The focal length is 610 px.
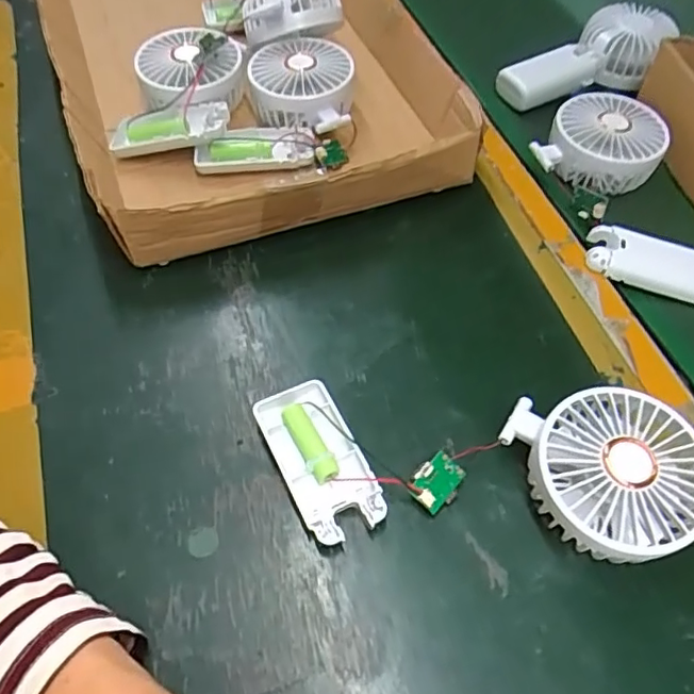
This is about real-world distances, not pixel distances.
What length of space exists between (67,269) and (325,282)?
7.26 inches

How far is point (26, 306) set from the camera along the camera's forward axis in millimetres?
413

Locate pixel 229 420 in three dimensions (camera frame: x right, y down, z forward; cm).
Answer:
(-7.1, 4.4, 36.4)

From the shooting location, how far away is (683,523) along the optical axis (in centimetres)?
29.5

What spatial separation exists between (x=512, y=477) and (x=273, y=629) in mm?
153

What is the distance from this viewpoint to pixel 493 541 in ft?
1.079

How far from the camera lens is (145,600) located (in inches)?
12.06

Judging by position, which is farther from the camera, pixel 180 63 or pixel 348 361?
pixel 180 63

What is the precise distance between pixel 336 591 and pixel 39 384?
0.222 meters

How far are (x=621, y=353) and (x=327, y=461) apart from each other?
208 mm

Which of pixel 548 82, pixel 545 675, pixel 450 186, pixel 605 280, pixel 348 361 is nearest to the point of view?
pixel 545 675

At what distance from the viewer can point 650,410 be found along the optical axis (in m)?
0.326

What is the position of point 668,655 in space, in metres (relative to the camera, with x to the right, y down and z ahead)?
(0.159, 0.152, 0.299)

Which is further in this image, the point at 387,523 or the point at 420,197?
the point at 420,197

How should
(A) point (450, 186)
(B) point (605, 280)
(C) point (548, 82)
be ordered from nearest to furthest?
(B) point (605, 280) → (A) point (450, 186) → (C) point (548, 82)

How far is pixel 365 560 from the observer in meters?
0.321

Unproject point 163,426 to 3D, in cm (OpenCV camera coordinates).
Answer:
(-11.0, 4.8, 36.3)

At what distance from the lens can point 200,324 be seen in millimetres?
407

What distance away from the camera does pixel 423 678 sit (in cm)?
29.1

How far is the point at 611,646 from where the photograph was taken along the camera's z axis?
0.987 ft

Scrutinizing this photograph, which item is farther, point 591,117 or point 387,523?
point 591,117

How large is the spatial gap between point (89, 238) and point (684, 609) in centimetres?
44.3

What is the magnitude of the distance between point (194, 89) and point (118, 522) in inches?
13.34
